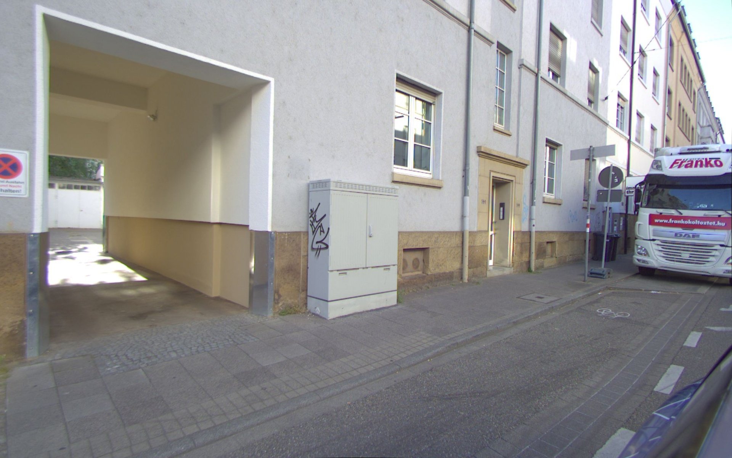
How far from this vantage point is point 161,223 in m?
8.44

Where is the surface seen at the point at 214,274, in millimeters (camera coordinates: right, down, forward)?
(-2450, 797, 6317)

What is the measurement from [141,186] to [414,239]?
273 inches

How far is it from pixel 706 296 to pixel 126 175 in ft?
47.0

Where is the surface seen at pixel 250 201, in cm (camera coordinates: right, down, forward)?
(-155, -31, 531)

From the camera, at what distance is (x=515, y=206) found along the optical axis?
10.0 metres

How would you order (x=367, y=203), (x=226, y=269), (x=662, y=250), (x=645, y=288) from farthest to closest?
(x=662, y=250) → (x=645, y=288) → (x=226, y=269) → (x=367, y=203)

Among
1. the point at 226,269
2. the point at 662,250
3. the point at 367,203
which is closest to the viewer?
the point at 367,203

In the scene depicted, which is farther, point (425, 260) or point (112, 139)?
point (112, 139)

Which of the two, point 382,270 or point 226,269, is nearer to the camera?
point 382,270

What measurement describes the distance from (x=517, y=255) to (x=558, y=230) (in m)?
2.99

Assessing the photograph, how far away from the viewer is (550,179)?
12.1 m

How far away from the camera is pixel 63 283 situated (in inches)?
274

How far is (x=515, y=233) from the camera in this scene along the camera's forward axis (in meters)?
10.1

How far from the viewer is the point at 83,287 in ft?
21.5

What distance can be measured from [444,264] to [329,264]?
3489 mm

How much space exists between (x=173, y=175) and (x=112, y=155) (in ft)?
19.4

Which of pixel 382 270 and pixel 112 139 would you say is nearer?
pixel 382 270

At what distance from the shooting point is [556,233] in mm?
12015

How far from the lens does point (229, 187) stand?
19.7 feet

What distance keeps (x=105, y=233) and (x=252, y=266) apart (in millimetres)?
10181

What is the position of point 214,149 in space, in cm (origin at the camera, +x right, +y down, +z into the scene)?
(-242, -119, 621)

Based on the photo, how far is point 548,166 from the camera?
472 inches
